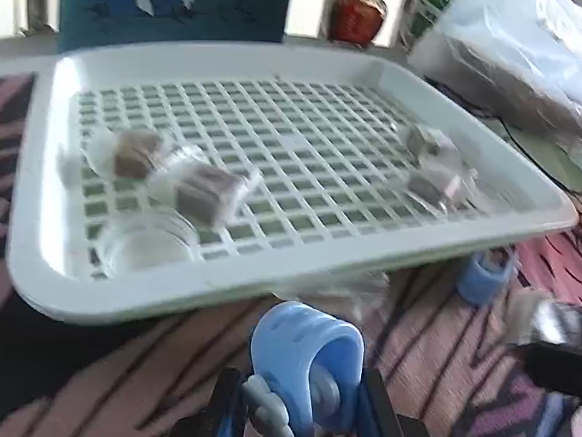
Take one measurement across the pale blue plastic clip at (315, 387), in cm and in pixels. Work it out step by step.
Actual span ≈ 2.7 cm
Edges: (249, 376), (357, 394)
Apparent span = √((357 − 249)² + (394 − 376)²) = 109 px
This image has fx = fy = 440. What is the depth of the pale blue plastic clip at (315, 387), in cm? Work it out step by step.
Distance from the camera = focal length × actual span ÷ apparent span = 440 × 2.7 ÷ 109 = 10.9 cm
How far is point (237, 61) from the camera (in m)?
0.328
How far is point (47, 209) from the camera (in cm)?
15.7
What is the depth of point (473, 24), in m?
0.455
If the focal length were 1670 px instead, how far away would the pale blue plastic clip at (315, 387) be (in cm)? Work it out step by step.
Distance from the camera = focal length × actual span ÷ apparent span = 1670 × 2.7 ÷ 109 = 41.4 cm
